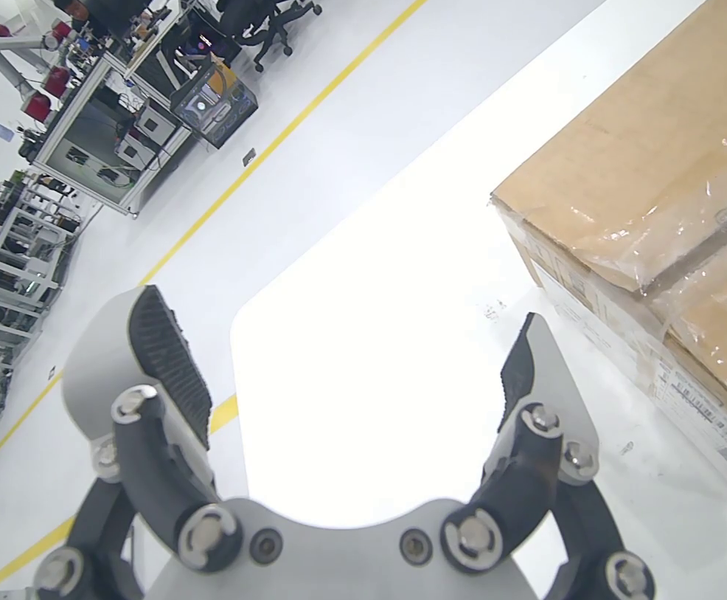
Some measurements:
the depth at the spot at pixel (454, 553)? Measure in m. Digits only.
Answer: 0.058
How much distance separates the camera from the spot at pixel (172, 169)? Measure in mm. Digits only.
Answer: 3132
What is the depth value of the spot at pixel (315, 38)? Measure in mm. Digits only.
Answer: 2484
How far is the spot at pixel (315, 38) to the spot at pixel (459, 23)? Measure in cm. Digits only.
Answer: 131.9
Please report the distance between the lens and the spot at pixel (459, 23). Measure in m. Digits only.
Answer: 1.624
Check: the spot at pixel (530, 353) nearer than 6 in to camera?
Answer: Yep
